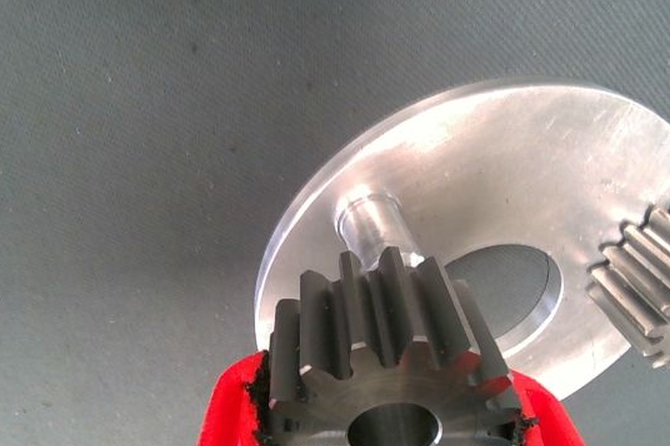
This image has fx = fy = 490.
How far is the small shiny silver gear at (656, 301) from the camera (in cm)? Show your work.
Physical size ≈ 4.3 cm
Edges: (656, 208), (656, 366)
Apparent size = 366 - 208 = 158 px
Depth = focal length * physical size / apparent size = 490 * 4.3 / 158 = 13.3 cm
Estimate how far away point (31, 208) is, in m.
0.11
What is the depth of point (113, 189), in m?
0.11
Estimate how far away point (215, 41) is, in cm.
9.5
